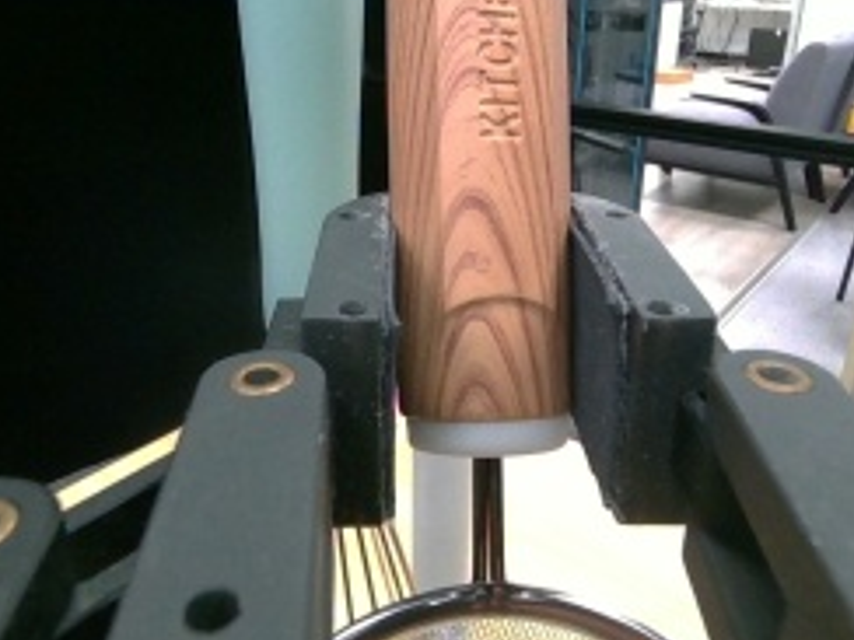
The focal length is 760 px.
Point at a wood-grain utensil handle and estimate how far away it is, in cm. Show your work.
Pixel: (481, 117)
Edges: (390, 138), (568, 138)
Apparent size = 568 − 390 = 178 px
True size ≈ 2.3 cm
Depth = focal length × true size / apparent size = 760 × 2.3 / 178 = 9.8 cm
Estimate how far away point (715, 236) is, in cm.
297.8
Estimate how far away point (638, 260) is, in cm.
8.7
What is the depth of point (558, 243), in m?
0.096
